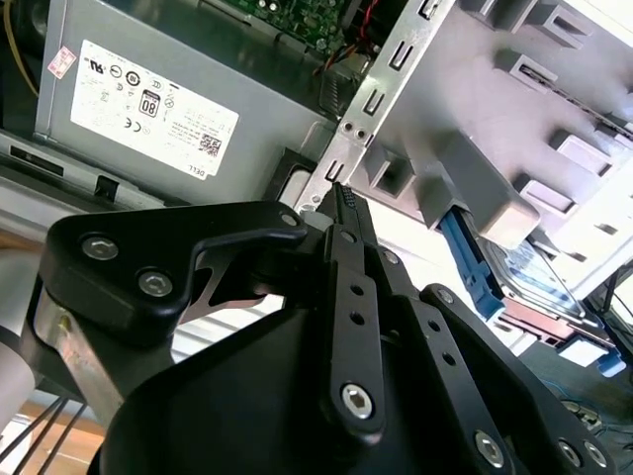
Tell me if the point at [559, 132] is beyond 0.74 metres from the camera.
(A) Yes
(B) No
B

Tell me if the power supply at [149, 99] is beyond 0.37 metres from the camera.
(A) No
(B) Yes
A

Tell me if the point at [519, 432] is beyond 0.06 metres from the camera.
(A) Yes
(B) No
A

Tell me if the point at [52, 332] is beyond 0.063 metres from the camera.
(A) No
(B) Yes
B

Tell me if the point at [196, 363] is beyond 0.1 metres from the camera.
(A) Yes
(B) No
B

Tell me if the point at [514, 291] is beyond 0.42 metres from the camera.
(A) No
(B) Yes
A

